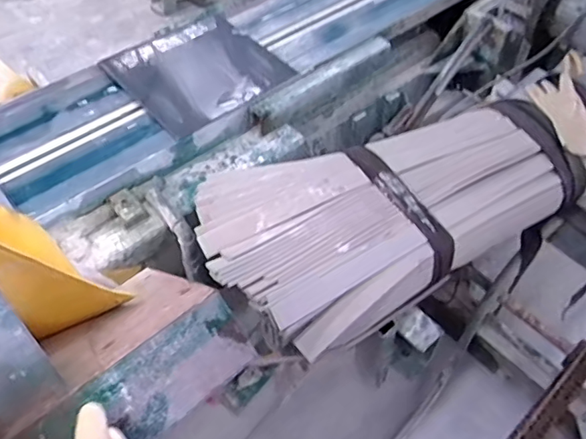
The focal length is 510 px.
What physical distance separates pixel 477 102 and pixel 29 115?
3.657 feet

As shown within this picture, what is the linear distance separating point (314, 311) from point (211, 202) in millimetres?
257

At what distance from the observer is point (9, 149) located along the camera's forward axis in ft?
3.151

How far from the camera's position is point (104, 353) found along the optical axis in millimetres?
492

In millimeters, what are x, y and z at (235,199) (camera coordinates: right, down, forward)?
(-95, -33, 849)

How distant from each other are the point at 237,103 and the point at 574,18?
0.812 meters

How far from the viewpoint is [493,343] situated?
1.270m

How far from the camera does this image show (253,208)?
83.7 centimetres

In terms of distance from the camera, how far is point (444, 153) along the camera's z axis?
3.452ft

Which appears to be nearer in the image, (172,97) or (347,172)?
(347,172)

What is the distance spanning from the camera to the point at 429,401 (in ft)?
4.156

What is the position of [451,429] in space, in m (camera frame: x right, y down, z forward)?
(0.390, 0.517, 1.260)

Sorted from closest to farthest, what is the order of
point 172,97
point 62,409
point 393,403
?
point 62,409
point 172,97
point 393,403

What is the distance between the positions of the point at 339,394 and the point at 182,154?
73.5 centimetres

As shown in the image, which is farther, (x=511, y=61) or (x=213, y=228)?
(x=511, y=61)

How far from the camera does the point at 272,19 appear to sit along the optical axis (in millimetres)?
1194

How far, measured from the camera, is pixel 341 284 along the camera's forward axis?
2.530ft

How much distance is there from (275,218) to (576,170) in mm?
643

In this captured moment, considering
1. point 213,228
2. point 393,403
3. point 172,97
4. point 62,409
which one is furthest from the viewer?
point 393,403

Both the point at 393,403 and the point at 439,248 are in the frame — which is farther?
the point at 393,403

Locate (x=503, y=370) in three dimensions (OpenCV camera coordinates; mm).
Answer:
(530, 380, 1286)

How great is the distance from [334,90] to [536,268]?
32.53 inches

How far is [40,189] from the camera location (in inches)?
34.08
